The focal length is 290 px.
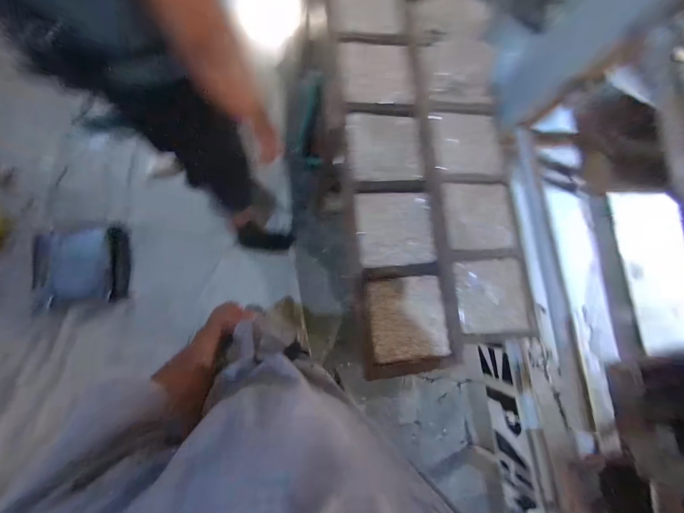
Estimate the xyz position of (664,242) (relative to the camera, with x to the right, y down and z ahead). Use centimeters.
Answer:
(64.5, -2.8, 58.4)

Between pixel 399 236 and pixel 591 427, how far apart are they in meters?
0.73

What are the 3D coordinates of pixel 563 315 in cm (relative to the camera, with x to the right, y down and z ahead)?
(61.9, 16.5, 81.7)

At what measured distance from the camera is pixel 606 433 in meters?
0.74

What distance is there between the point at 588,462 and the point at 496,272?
58.1cm

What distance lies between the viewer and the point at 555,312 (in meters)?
0.83

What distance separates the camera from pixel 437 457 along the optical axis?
1.31 m

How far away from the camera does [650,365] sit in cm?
54.0

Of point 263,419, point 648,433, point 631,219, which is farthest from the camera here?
point 631,219

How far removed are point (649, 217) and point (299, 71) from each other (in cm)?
136.5

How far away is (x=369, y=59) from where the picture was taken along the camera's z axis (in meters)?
0.74

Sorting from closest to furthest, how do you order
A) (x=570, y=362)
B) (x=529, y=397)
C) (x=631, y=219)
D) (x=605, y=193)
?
(x=631, y=219), (x=605, y=193), (x=570, y=362), (x=529, y=397)

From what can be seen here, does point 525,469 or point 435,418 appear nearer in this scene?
point 525,469

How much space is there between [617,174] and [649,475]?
0.64m

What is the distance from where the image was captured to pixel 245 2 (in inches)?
66.64

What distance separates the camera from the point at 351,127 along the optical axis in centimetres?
69.8

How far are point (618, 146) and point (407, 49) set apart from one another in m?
0.56

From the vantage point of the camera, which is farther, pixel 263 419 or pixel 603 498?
pixel 603 498

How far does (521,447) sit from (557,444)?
0.15 metres

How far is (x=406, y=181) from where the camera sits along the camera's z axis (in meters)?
0.71

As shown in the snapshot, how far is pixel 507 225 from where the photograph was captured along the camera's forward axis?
70.6 centimetres

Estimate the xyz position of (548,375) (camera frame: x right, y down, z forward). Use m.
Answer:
(0.623, 0.356, 0.879)

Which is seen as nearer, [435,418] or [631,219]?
[631,219]
